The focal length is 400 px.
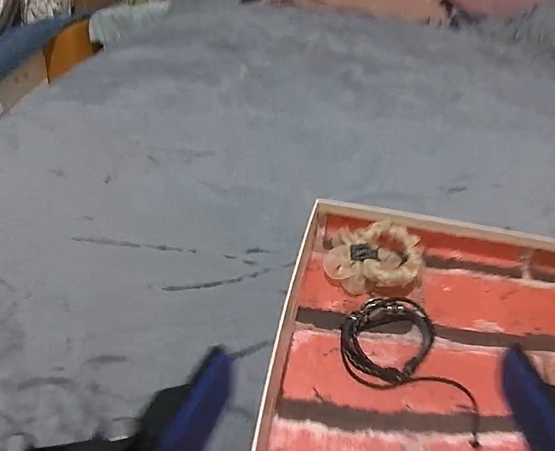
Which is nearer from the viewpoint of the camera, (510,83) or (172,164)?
(172,164)

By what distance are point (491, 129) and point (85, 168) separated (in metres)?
0.600

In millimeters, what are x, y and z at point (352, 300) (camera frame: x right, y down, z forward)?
(59, 60, 316)

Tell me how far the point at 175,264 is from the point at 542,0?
174.4cm

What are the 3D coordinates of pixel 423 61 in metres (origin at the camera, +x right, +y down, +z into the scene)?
(0.315, -0.378, 0.817)

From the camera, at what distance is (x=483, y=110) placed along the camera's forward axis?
0.625m

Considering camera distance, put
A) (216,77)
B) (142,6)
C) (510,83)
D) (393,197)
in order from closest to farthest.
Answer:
(393,197), (216,77), (510,83), (142,6)

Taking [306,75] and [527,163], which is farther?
[306,75]

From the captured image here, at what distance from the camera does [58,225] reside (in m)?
0.387

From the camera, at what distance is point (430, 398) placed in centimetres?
24.6

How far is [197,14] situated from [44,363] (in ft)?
3.600

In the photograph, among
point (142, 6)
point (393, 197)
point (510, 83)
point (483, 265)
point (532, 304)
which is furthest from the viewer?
point (142, 6)

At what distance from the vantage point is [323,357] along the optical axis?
0.906ft

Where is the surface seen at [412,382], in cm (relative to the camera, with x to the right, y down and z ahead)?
(9.1, 11.1, 25.7)

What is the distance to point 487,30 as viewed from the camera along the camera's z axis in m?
1.210

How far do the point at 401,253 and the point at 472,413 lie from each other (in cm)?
15.4

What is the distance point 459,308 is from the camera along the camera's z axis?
0.306 m

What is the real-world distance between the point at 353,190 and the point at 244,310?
0.195m

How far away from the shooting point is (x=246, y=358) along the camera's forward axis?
27.7 centimetres

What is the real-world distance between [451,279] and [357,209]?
0.106m

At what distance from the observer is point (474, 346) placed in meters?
0.276

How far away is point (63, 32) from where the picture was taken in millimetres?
1443

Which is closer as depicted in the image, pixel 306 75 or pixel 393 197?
pixel 393 197
